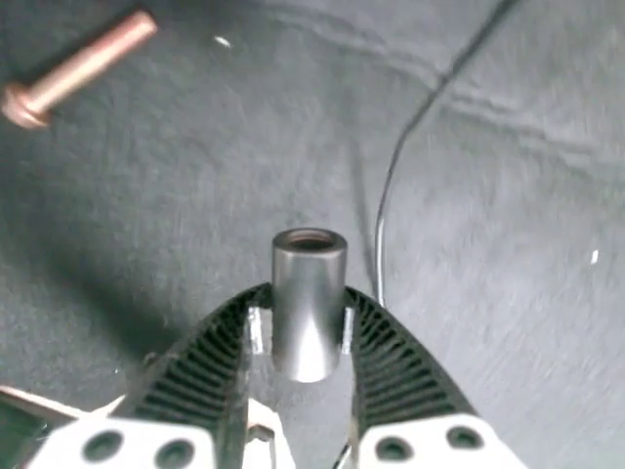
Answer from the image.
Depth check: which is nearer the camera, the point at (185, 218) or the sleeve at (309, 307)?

the sleeve at (309, 307)

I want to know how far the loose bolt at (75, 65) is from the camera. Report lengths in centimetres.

20.9 cm

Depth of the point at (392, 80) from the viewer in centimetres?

21.3 cm

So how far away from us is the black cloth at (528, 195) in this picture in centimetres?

23.6 cm

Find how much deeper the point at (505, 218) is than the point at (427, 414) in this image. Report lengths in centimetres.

15.7 cm

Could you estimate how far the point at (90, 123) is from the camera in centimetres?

21.8 cm

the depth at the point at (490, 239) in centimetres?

24.4 cm

